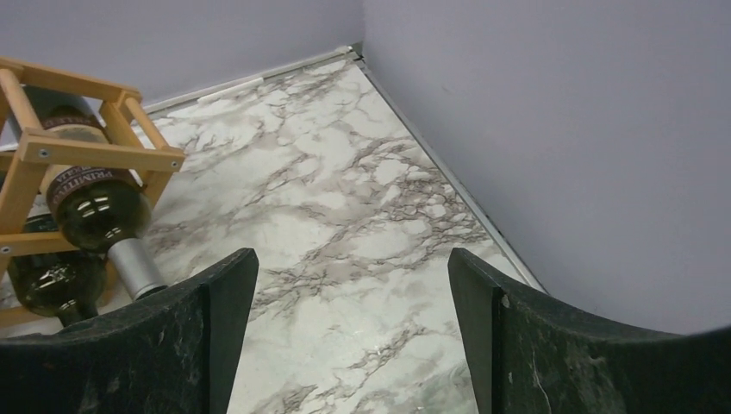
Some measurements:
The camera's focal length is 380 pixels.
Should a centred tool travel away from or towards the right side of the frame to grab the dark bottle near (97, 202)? away from
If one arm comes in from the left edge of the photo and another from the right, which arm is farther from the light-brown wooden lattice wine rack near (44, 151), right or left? right
